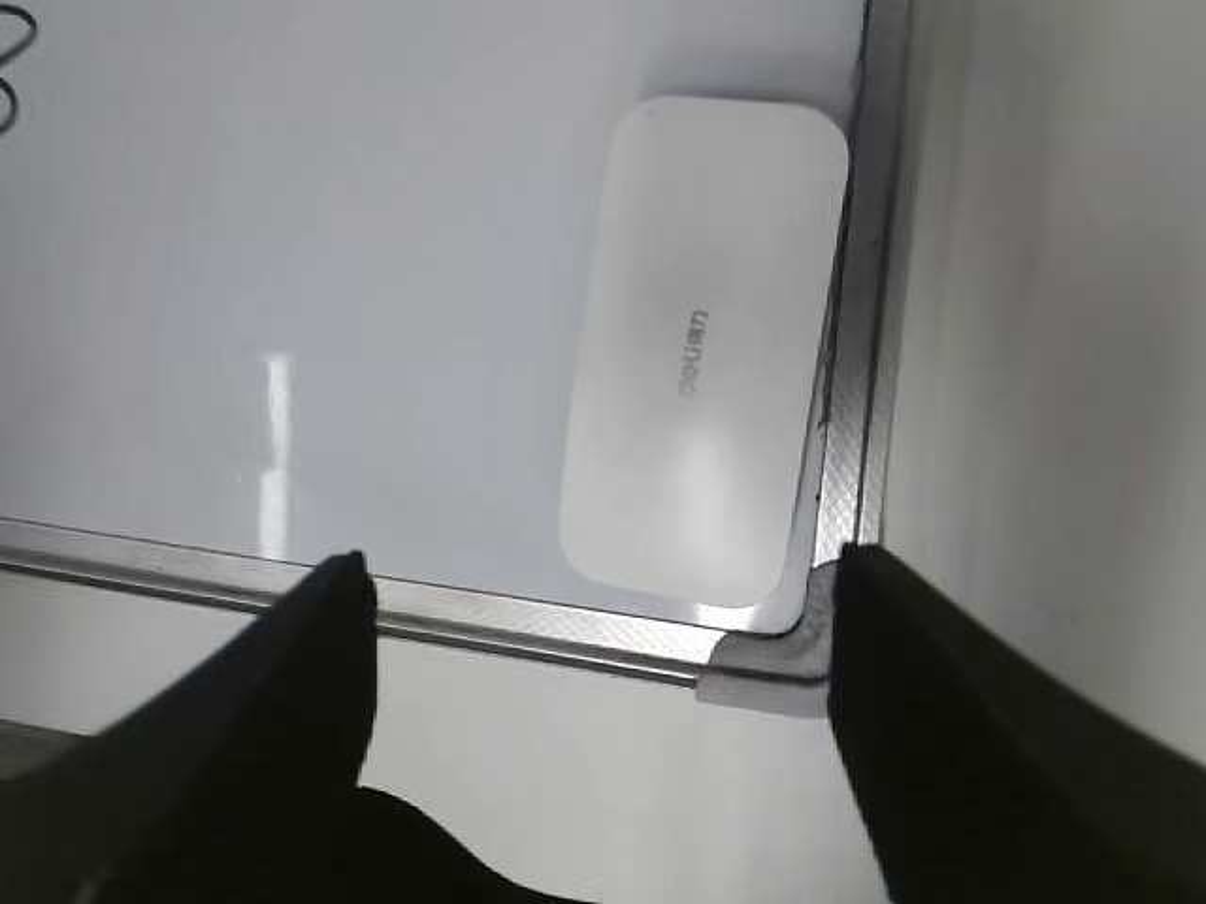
The longest measurement of the eraser is around 13.6 cm.
In reality, the eraser is 6.4 cm wide.
Judging by eye, the eraser is 24.5 cm from the camera.
